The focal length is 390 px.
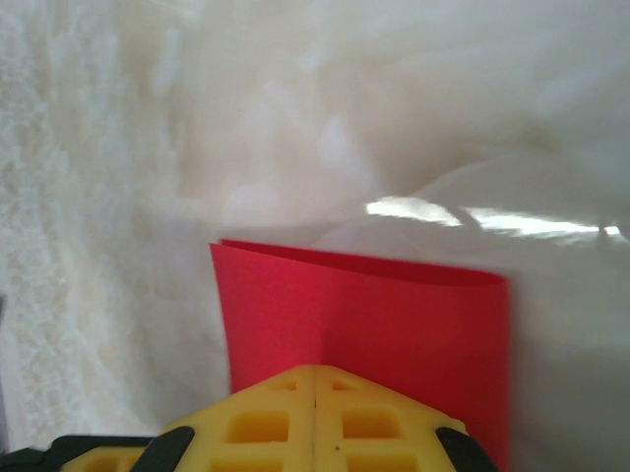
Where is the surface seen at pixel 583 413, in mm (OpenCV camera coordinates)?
(45, 29, 64)

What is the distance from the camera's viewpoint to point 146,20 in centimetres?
14.1

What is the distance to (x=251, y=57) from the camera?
0.107 metres

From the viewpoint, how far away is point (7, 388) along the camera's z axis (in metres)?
0.449

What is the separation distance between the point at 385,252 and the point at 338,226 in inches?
0.56

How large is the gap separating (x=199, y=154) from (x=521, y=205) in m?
0.100

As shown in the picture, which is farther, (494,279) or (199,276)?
(199,276)

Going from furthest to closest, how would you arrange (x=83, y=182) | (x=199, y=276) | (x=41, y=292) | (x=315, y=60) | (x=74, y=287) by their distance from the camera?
(x=41, y=292) > (x=74, y=287) > (x=83, y=182) > (x=199, y=276) > (x=315, y=60)

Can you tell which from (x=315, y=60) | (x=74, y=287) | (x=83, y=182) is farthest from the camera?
(x=74, y=287)

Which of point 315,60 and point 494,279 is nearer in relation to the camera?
point 494,279

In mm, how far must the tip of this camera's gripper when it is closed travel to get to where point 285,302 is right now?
23

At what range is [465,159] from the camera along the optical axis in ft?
0.237

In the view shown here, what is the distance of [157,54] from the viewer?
13.8 centimetres

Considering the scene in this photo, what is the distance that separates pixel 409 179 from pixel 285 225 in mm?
38

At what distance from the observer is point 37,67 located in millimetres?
229

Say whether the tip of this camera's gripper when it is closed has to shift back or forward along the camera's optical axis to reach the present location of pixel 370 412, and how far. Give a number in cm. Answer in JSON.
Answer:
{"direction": "back", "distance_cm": 2.3}

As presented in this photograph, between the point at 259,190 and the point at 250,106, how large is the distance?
0.024 meters

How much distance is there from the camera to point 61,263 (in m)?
0.248

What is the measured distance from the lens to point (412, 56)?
3.02 inches

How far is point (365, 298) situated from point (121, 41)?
0.147m

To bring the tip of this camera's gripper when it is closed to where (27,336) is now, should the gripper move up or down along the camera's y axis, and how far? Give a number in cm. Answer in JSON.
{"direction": "down", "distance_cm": 5.2}

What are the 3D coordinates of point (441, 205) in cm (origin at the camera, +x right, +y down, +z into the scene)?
(2.5, -0.7, 7.6)

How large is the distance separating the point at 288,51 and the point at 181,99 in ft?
0.171

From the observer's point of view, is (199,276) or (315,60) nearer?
(315,60)

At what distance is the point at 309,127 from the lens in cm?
9.6

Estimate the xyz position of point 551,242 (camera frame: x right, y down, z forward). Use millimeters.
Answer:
(40, 0, 64)

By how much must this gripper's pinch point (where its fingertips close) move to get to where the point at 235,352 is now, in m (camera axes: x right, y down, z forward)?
(-0.026, 0.001, 0.032)
